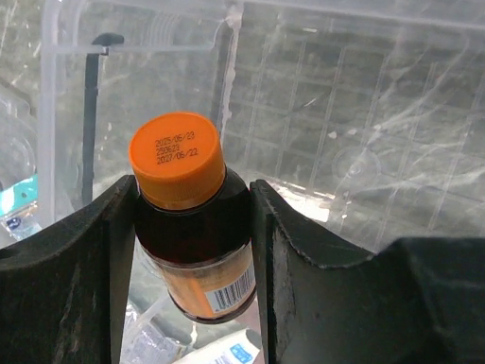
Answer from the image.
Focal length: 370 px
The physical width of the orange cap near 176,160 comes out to 1 inch.
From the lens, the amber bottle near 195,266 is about 5 inches away.
